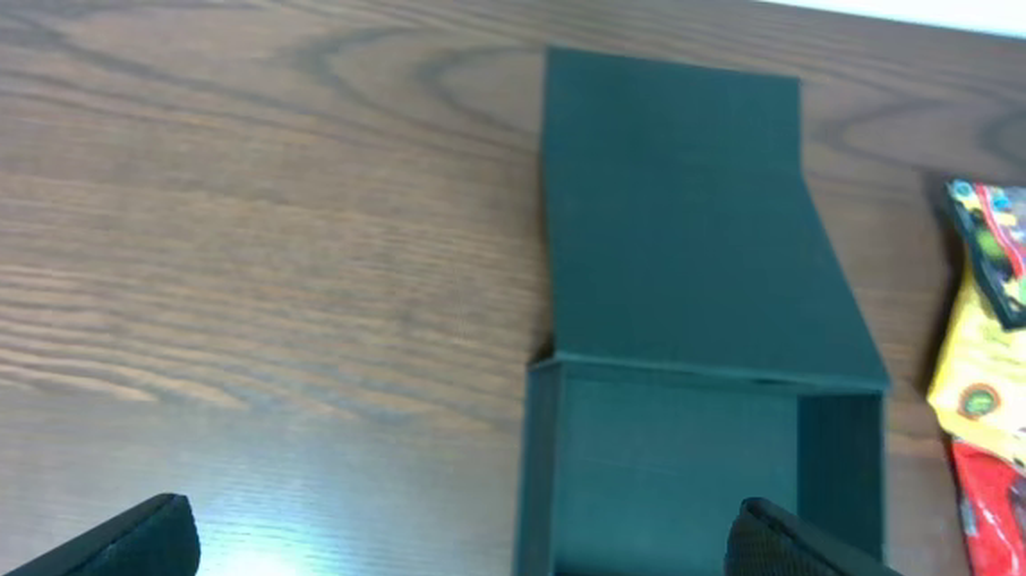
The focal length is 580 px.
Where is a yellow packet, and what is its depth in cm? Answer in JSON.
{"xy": [976, 396], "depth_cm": 39.5}
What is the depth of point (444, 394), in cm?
39.6
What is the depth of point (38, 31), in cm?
40.8
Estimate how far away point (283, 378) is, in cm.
38.9
